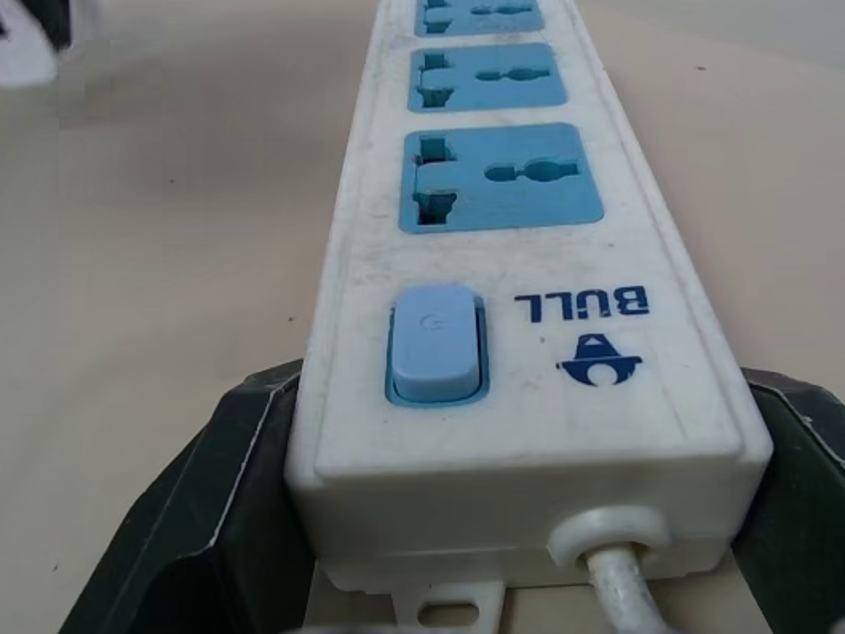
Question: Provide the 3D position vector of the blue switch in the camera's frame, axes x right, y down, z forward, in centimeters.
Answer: (-0.3, 0.3, 7.6)

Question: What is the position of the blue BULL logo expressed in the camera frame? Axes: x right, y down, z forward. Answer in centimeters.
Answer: (1.6, 0.4, 7.8)

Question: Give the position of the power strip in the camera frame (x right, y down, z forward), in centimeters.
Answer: (0.8, 0.9, 7.3)

